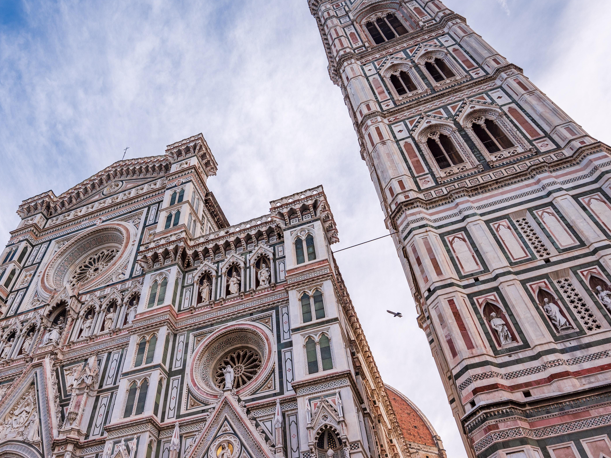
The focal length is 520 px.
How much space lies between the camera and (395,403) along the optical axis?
2002 inches

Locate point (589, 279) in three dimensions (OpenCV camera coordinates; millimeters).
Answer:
(6781, 1246, 13135)

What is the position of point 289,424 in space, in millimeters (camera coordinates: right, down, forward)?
(-448, 5166, 13345)

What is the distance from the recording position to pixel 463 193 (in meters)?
16.7

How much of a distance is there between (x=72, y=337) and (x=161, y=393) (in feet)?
21.2

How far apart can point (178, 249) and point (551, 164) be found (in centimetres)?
1322

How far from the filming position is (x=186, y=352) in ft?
54.7

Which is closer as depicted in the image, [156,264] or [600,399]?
[600,399]

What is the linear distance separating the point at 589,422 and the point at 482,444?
6.66ft

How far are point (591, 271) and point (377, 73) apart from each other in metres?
14.5

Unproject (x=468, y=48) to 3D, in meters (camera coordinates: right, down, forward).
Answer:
(6.98, -7.80, 23.77)

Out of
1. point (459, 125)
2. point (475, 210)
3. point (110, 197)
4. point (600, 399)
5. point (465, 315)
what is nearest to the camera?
point (600, 399)

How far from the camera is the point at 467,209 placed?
1608 centimetres

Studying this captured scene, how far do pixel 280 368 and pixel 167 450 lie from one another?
154 inches

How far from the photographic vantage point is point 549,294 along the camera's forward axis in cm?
1313

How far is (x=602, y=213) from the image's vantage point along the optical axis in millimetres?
14508

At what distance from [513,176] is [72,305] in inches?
683

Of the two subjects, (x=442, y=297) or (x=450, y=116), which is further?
(x=450, y=116)

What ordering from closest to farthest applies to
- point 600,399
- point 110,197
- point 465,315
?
1. point 600,399
2. point 465,315
3. point 110,197

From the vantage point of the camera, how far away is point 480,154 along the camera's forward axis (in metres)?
18.3

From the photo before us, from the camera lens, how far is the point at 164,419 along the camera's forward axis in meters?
14.9

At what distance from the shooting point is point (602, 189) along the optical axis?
15.2 meters

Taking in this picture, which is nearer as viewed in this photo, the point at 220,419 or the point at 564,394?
the point at 564,394
